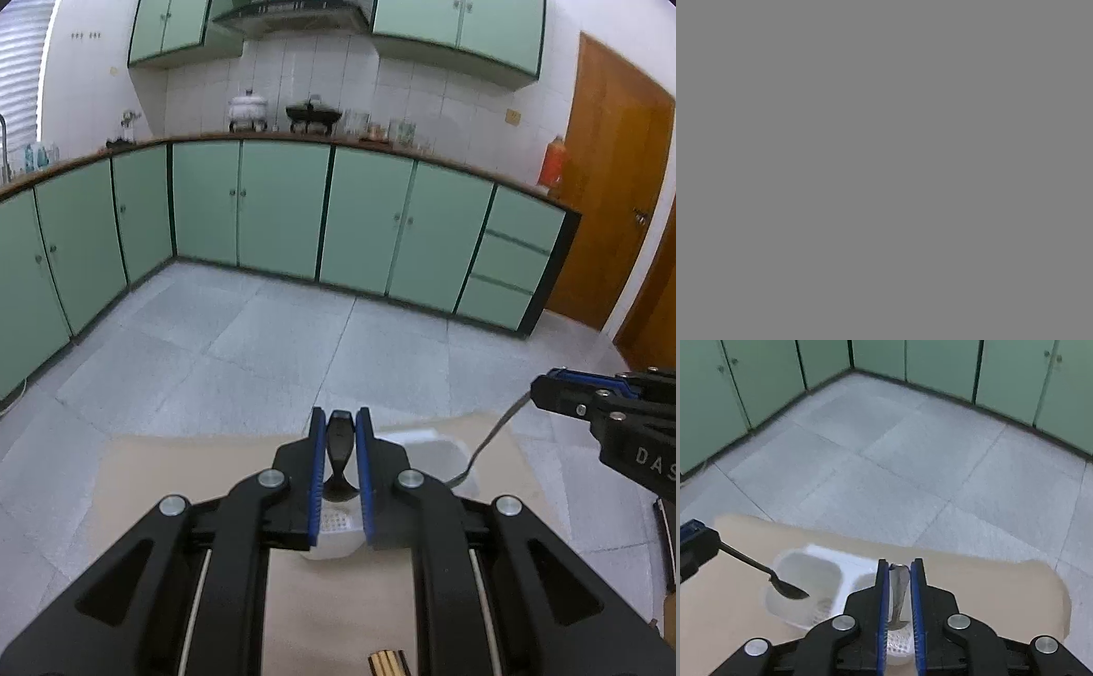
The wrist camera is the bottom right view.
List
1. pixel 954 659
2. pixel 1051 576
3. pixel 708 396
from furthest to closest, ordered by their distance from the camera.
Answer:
pixel 708 396 → pixel 1051 576 → pixel 954 659

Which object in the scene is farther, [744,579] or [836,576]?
[744,579]

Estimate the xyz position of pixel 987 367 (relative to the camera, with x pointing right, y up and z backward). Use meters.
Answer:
(0.511, 0.709, -1.256)

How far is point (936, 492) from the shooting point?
3.734 feet

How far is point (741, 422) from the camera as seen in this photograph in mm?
1348

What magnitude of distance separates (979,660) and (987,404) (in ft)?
5.140

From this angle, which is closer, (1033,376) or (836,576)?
(836,576)

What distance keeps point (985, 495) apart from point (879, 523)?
448 mm

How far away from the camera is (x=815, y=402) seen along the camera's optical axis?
1653 mm

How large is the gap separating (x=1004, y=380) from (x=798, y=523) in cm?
118.1

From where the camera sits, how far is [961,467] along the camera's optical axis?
4.012 feet

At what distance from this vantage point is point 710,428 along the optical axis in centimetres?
121.5

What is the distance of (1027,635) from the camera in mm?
304

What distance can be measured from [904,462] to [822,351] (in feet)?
3.190

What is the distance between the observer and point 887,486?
1172mm

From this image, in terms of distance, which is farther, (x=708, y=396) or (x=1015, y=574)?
(x=708, y=396)

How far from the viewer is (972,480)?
1.170 meters

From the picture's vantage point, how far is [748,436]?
1.466 metres

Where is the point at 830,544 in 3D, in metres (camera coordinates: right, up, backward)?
(-0.083, -0.054, -0.410)

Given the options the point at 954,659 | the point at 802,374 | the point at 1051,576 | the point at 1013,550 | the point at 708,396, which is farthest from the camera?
the point at 802,374

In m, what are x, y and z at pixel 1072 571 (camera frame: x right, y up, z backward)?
(0.675, -0.243, -0.861)

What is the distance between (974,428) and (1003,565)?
46.49 inches

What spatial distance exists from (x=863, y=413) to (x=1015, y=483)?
0.895 metres
